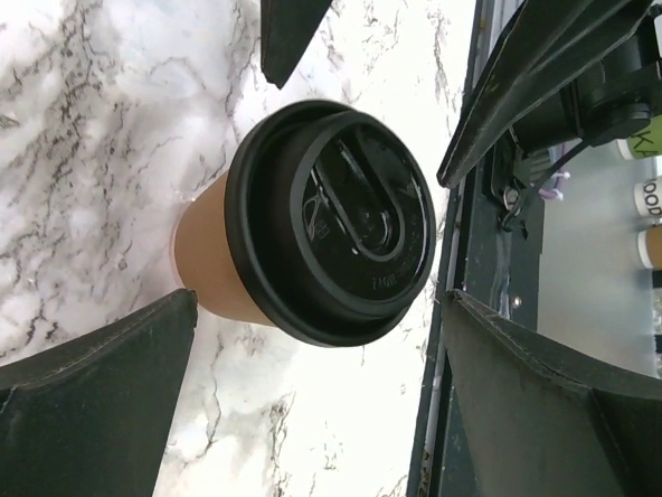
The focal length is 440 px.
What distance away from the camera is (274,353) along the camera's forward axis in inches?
9.31

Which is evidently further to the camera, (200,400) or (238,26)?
(238,26)

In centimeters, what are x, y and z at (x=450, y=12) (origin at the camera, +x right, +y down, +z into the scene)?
(11.6, -22.9, 42.0)

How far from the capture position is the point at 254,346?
0.230 m

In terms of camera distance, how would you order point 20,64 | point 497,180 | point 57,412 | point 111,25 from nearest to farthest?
point 57,412 → point 20,64 → point 111,25 → point 497,180

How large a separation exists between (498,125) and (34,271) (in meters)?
0.178

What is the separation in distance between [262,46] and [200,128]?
0.082 metres

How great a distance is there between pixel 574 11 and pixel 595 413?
3.57 inches

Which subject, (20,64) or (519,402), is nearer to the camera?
(519,402)

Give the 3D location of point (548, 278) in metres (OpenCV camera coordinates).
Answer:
(0.233, 0.032, 0.463)

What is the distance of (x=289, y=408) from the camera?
0.237 m

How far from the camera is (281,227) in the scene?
0.128m

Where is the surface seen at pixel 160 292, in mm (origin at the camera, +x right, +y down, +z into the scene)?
(-79, 20, 202)

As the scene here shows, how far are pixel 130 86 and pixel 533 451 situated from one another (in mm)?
217

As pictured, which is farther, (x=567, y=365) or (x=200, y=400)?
(x=200, y=400)

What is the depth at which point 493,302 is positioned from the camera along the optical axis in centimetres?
39.1

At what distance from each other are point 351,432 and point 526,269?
0.265 meters

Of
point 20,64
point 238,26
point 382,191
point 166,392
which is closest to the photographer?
point 166,392

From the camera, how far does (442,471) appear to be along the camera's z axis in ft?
1.024

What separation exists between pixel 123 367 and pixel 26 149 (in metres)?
0.127

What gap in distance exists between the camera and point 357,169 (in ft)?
0.493

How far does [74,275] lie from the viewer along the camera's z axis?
7.11 inches

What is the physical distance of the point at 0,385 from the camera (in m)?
0.071
